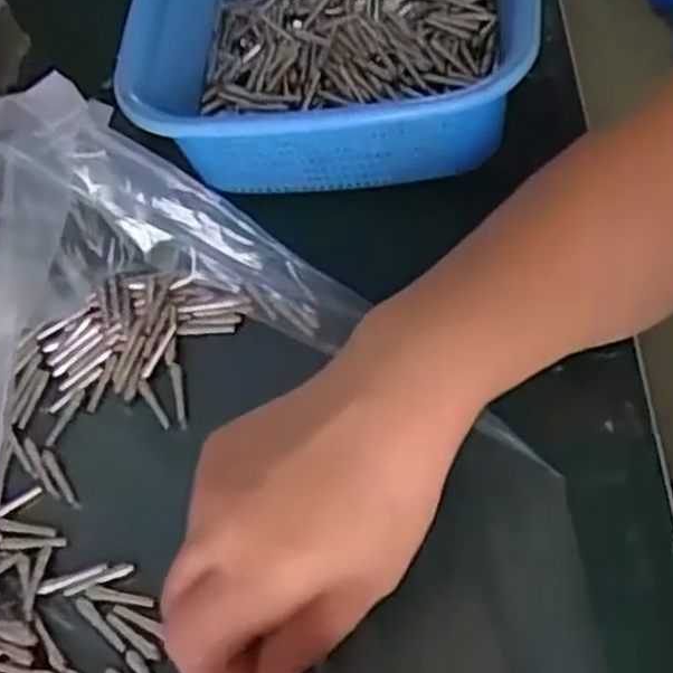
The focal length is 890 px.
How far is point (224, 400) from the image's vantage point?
407 millimetres

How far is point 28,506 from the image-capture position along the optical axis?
0.398 m

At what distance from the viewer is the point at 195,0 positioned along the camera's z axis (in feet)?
1.797

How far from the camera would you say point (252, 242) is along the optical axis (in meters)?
0.376

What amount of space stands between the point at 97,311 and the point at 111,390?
0.049 meters

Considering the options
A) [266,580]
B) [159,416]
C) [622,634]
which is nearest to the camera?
[266,580]

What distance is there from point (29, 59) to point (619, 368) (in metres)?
0.434

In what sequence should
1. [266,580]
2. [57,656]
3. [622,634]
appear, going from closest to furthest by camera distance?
[266,580]
[622,634]
[57,656]

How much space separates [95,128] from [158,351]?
0.115m

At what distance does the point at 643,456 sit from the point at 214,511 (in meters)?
0.173

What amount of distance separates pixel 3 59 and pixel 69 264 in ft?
0.694

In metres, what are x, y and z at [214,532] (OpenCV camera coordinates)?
(-0.040, 0.064, 0.296)

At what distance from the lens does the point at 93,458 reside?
0.406 metres

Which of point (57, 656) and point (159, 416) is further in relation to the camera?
point (159, 416)

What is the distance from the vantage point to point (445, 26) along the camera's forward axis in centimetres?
48.6

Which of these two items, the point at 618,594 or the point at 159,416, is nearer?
the point at 618,594

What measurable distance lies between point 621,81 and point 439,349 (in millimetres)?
1411

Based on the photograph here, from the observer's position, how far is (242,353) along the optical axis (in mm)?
421

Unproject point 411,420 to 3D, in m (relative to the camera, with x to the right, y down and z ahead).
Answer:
(0.026, 0.028, 0.301)

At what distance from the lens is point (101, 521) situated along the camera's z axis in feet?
1.276

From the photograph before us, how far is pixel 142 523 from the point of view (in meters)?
0.385

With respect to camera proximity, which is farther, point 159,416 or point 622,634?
point 159,416

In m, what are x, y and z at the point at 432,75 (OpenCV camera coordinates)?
(0.052, -0.141, 0.469)
